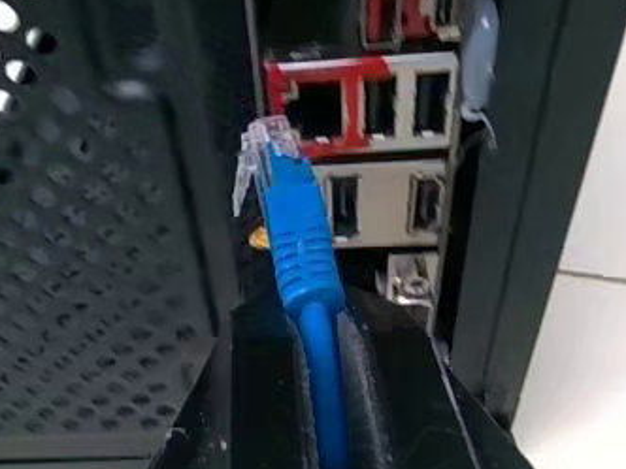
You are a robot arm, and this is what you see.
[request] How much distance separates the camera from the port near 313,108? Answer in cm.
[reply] 13.2
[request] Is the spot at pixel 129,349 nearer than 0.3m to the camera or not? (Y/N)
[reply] Y
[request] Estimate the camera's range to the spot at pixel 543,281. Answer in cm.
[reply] 16.4
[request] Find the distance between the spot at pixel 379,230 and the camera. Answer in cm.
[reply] 15.3
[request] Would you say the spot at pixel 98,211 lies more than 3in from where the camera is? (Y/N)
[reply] Y
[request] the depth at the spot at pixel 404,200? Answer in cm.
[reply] 14.7
